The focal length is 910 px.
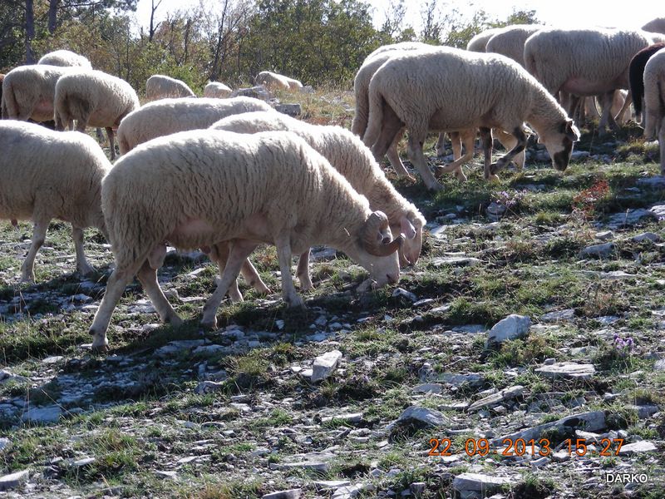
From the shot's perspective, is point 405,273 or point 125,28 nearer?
point 405,273

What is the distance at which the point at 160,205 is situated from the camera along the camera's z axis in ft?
24.4

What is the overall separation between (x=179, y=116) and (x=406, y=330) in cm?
519

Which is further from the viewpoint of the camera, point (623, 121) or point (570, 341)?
point (623, 121)

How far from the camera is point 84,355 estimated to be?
7492 millimetres

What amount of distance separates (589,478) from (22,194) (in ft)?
22.9

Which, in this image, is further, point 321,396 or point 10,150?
point 10,150

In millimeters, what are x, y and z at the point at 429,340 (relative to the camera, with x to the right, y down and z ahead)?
(755, 709, 7105)

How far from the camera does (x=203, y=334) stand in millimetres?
7762

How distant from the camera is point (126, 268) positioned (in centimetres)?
762

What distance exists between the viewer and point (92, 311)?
8719 millimetres

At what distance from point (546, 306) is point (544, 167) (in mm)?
6646

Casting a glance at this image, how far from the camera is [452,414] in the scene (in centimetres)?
564

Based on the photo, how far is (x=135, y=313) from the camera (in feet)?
28.2

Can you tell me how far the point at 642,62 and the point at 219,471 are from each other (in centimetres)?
1123

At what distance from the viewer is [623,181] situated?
1174 centimetres

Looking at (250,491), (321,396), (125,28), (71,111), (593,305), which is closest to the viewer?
(250,491)

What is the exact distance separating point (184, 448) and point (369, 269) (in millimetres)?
3823

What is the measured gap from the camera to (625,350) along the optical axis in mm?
6176

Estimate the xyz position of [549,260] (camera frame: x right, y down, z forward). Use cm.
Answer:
(213, 11, 895)

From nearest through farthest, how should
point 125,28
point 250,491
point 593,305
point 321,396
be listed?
point 250,491 → point 321,396 → point 593,305 → point 125,28

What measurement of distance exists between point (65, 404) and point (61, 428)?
1.69 feet

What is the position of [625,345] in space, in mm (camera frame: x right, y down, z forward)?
(1998, 655, 6219)
